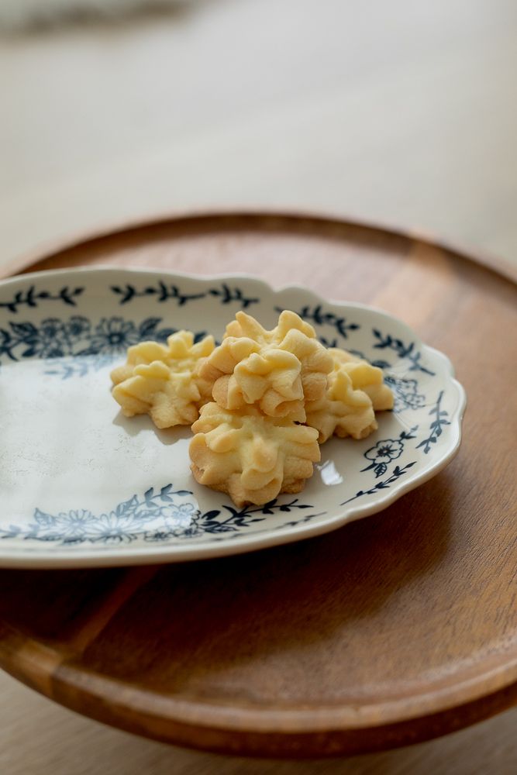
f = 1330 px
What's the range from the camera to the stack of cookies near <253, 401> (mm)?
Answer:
Approximately 411 mm
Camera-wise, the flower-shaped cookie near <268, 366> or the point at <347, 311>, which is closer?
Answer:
The flower-shaped cookie near <268, 366>
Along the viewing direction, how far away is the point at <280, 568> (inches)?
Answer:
Approximately 16.1 in
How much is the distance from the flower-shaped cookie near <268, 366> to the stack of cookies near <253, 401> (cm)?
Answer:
Approximately 1.2 cm
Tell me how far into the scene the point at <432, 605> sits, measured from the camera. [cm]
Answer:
Approximately 40.0 cm
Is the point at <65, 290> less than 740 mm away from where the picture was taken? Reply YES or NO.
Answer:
YES
